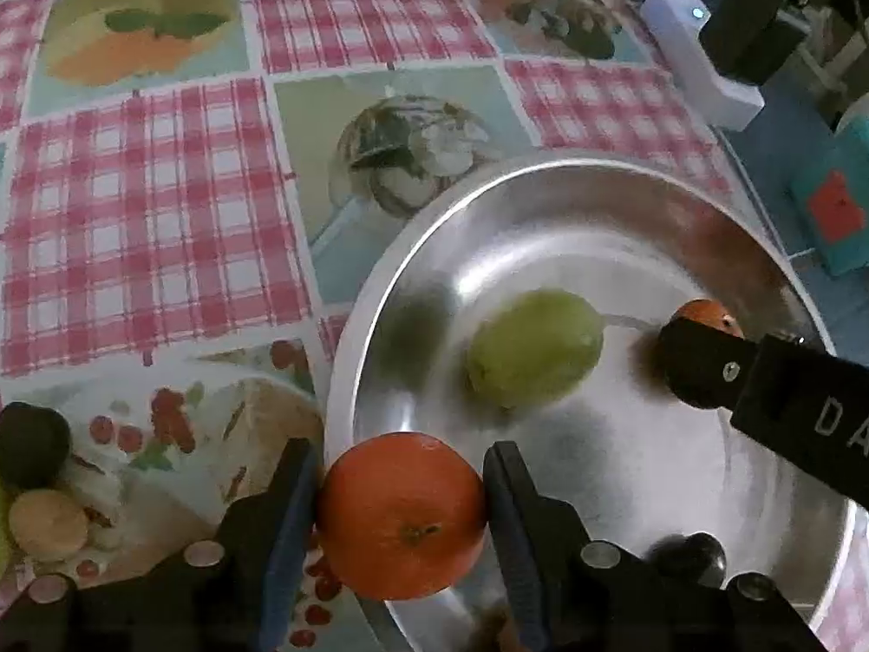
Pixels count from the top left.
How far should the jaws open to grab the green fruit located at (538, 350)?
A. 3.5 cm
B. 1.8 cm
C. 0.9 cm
A
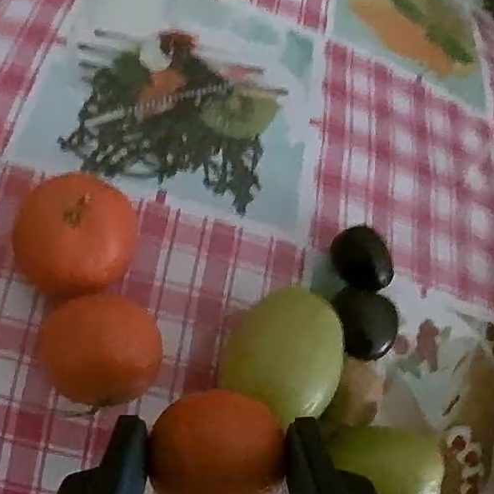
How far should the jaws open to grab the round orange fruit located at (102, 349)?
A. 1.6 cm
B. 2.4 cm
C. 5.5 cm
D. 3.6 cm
D
